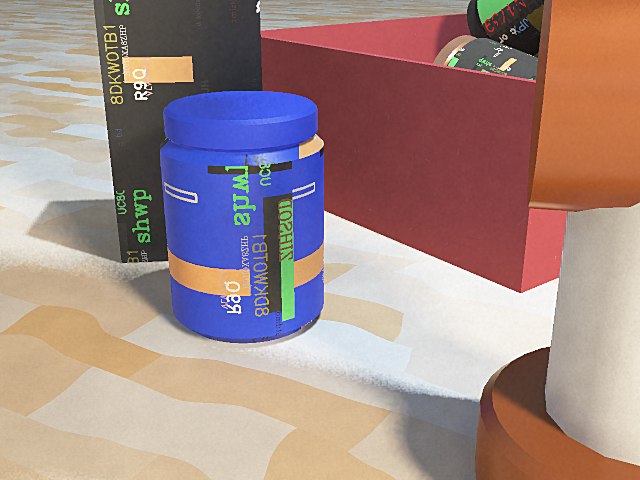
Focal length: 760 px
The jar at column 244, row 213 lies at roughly 35 cm from the camera.
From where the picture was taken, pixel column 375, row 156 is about 51 cm away.
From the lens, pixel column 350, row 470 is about 29 cm away.
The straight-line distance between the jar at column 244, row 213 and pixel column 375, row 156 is 18 cm.
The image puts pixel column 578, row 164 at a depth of 20 cm.
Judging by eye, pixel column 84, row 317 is 41 cm from the camera.
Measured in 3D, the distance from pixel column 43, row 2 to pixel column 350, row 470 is 256 cm.
